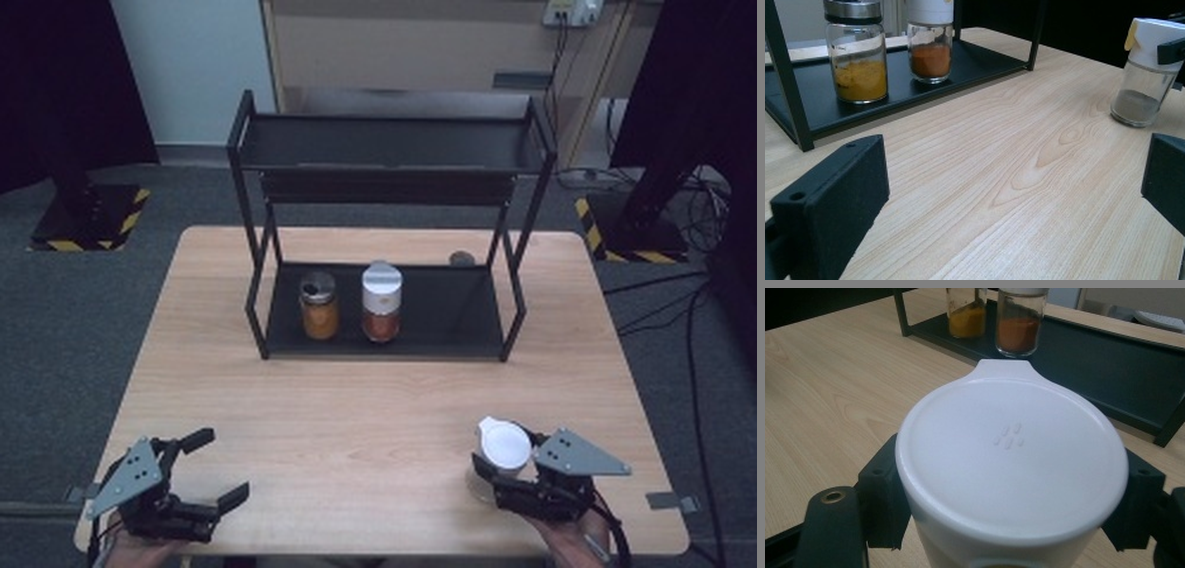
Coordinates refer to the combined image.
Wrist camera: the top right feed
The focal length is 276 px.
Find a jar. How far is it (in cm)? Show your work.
Location: (1151, 71)
Endpoints: (1127, 60), (1174, 82)
Size in the image = sqrt((1174 - 1127)^2 + (82 - 60)^2) = 52 px
Actual size ≈ 6.5 cm
Distance from the camera = focal length * actual size / size in the image = 276 * 6.5 / 52 = 34.5 cm
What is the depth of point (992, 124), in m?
0.34
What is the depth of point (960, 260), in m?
0.18
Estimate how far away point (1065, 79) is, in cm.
53.4
